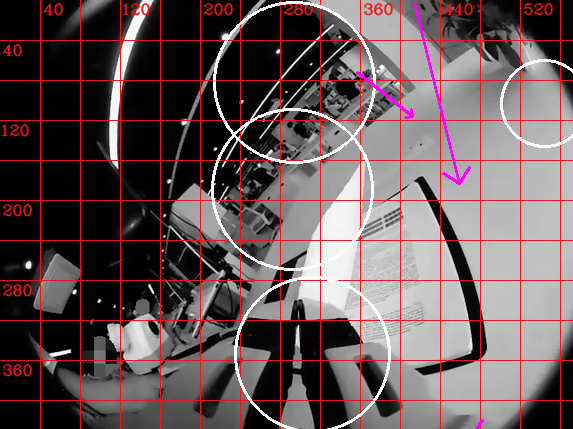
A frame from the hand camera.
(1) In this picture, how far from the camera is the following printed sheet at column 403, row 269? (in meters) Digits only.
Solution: 0.211
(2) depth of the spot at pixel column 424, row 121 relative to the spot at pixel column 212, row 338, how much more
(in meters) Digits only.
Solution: 0.203
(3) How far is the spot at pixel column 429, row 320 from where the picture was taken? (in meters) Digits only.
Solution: 0.133
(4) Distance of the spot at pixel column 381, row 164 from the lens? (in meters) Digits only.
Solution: 0.480
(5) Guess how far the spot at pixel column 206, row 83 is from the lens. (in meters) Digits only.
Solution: 2.088
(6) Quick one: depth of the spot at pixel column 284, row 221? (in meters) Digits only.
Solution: 0.959
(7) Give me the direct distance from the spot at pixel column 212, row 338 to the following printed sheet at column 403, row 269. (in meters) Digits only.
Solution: 0.270
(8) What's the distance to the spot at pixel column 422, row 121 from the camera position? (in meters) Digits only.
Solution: 0.418
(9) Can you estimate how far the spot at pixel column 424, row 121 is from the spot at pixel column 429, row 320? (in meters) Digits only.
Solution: 0.530
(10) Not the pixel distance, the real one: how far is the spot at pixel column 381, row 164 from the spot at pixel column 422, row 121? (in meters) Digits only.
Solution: 0.209
